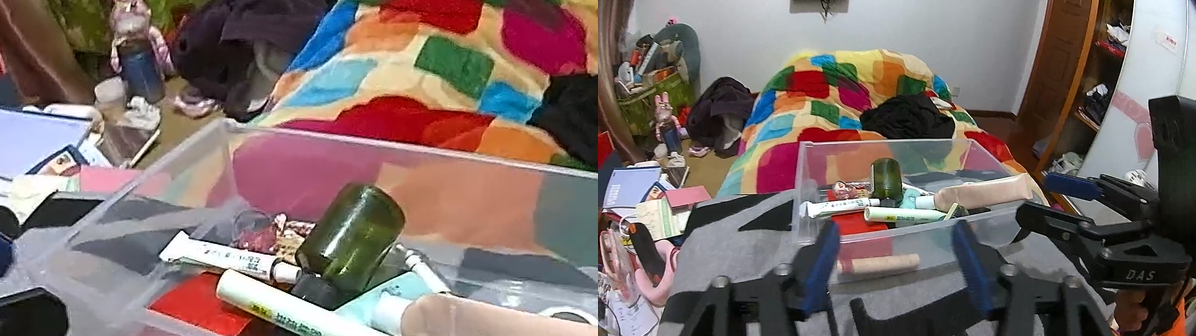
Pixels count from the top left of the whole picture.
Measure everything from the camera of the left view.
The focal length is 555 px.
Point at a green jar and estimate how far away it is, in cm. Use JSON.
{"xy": [354, 235], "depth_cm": 28.2}
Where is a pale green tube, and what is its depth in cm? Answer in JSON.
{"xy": [313, 325], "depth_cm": 24.8}
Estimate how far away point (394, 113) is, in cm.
58.1
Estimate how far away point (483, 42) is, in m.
0.747
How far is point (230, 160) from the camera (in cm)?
34.9
